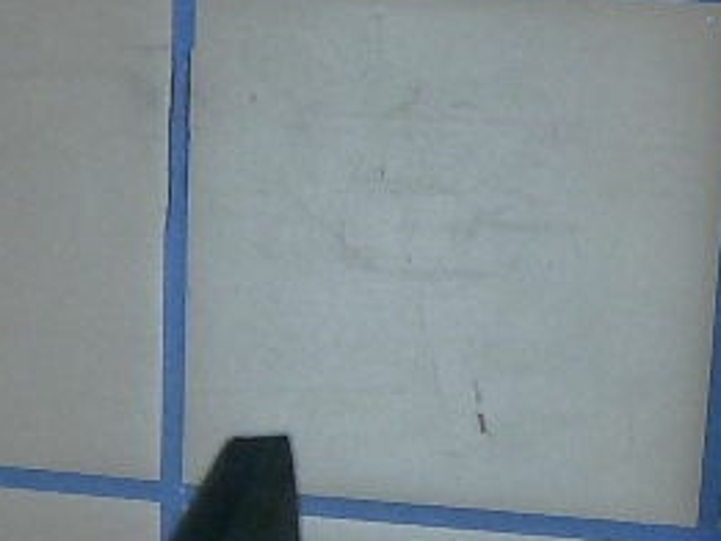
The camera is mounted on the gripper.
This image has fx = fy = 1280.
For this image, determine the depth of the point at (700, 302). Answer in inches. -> approximately 20.9 inches
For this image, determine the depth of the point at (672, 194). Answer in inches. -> approximately 20.6 inches
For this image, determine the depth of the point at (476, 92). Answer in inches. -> approximately 21.0 inches
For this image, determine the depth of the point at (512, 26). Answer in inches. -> approximately 20.7 inches
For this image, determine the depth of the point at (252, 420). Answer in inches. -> approximately 22.8 inches
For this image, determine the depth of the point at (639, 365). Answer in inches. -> approximately 21.3 inches
